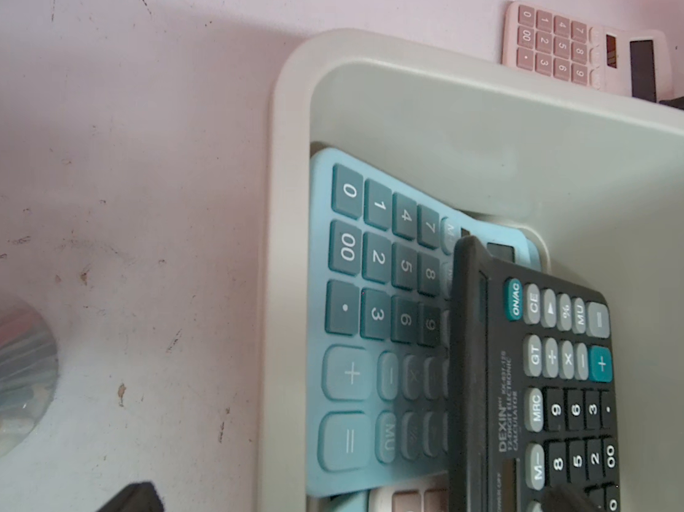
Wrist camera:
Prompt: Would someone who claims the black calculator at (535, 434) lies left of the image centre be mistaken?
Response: Yes

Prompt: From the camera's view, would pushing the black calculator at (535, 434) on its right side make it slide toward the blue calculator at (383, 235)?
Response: Yes

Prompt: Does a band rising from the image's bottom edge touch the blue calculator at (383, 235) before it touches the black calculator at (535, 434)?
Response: No

